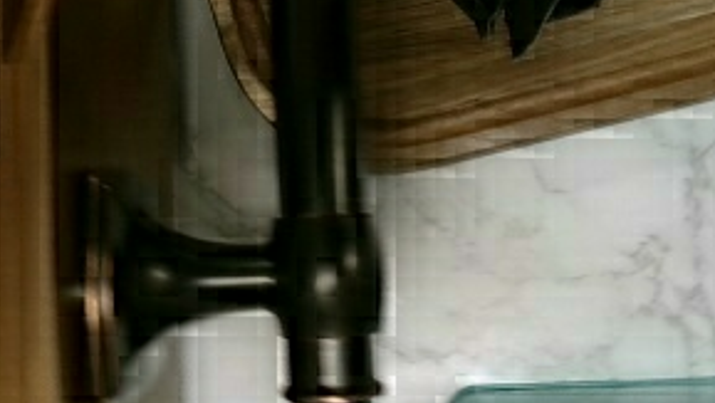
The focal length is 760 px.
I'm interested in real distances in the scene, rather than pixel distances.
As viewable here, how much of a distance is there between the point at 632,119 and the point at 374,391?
5.39 inches

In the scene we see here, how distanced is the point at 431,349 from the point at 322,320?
0.296 feet

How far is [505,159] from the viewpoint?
0.259 meters

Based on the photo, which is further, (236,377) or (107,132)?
(236,377)

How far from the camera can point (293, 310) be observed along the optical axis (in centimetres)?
17.6

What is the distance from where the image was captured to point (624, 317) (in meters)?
0.256

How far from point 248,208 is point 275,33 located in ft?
0.283

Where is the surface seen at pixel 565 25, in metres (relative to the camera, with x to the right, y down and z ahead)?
(0.068, -0.057, 0.247)

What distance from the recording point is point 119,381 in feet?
0.538

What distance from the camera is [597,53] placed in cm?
24.8

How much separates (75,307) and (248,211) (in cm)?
10.5

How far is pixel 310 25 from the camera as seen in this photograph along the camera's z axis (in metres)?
0.183

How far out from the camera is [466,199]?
25.8cm

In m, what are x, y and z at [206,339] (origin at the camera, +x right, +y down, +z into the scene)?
(-0.050, 0.046, 0.257)

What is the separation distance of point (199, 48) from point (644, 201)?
16.0 cm

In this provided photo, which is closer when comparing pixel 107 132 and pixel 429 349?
pixel 107 132

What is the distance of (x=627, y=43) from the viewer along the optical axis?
24.8 cm

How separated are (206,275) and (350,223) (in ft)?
0.114

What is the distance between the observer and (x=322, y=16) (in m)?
0.184

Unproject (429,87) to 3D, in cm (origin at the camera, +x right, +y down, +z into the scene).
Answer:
(2.4, -3.7, 24.9)
